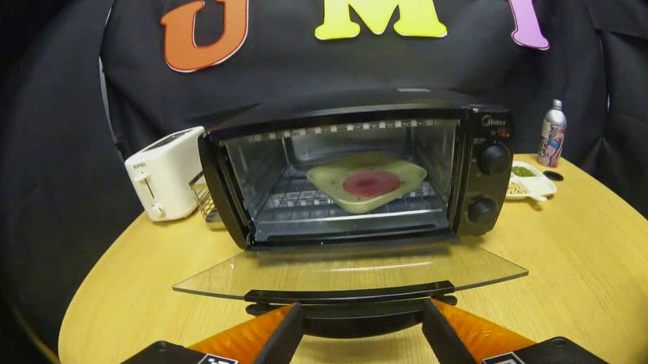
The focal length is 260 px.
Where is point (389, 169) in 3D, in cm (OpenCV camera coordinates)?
(9.3, -2.2, 35.2)

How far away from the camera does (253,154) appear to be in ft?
1.087

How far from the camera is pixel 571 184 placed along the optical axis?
33.2cm

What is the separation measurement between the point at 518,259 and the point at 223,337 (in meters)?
0.313

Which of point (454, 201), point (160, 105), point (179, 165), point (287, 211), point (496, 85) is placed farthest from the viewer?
point (160, 105)

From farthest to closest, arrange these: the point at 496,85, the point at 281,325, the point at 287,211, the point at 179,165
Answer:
the point at 496,85, the point at 179,165, the point at 287,211, the point at 281,325

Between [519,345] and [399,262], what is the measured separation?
21.8 centimetres

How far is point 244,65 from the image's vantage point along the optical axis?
0.571 metres

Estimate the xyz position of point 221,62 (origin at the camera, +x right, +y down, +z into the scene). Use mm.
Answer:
(-285, -361, 566)

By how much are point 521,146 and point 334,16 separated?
2.231 feet

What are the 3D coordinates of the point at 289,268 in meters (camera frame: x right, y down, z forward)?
(-0.046, 0.121, 0.298)

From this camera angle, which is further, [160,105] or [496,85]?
[160,105]

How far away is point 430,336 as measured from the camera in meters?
0.106

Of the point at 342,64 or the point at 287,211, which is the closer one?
the point at 287,211

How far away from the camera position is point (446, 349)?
0.082 meters

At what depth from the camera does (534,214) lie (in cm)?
28.8

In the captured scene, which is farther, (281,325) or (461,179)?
(461,179)

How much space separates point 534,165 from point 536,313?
1.418ft

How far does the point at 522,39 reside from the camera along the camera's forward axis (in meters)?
0.432

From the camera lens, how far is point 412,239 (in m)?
0.281

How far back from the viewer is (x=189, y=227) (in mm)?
427

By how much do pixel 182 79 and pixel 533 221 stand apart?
0.879 meters

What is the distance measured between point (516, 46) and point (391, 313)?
2.600ft
